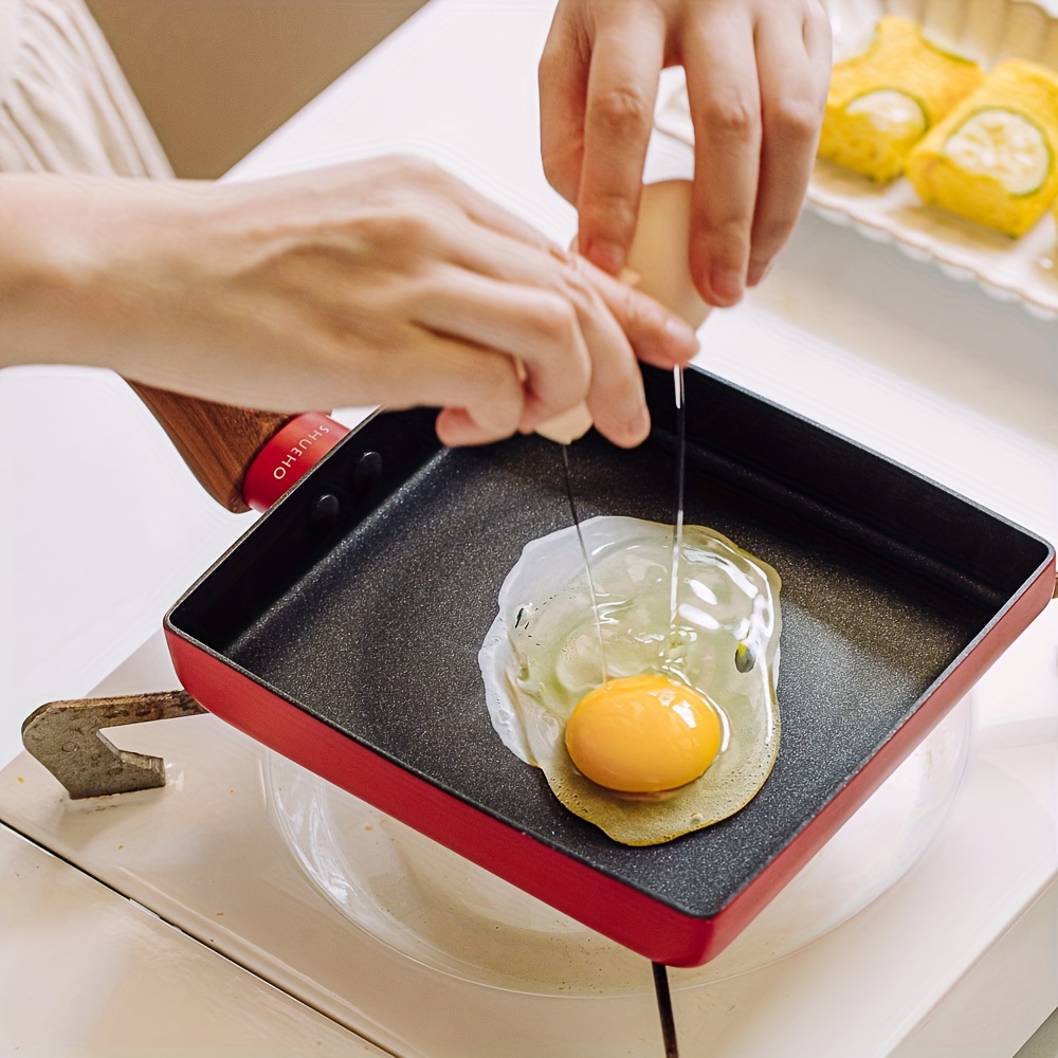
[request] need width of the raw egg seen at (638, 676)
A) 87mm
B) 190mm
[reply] A
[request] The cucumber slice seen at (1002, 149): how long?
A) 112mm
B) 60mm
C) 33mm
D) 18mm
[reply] C
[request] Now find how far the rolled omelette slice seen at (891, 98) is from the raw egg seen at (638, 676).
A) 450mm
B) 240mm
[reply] B
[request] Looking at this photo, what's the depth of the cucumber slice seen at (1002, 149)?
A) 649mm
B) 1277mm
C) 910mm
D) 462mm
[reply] A
